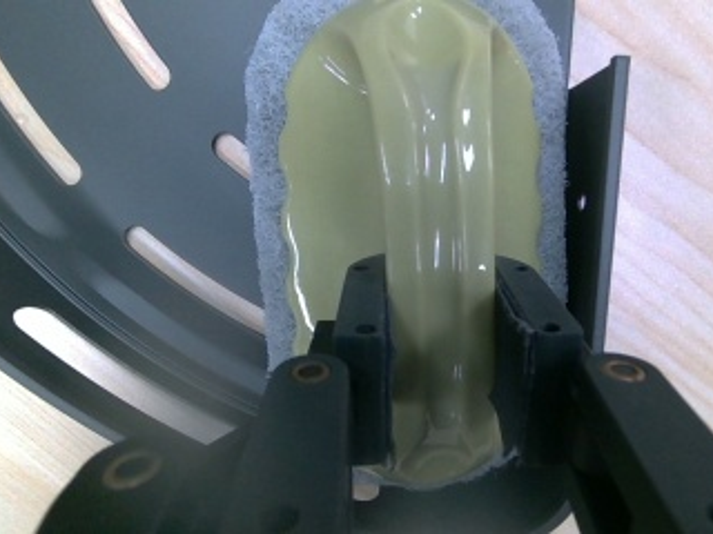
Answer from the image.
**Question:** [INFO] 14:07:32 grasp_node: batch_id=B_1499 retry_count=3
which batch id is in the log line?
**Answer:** B_1499

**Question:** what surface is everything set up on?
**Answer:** light wood-grain tabletop

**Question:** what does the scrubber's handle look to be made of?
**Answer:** shiny plastic

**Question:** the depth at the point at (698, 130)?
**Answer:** 13.4 cm.

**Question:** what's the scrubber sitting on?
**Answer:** The scrubber is on a dark tray with slots in it.

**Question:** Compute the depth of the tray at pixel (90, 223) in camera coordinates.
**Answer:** 15.7 cm.

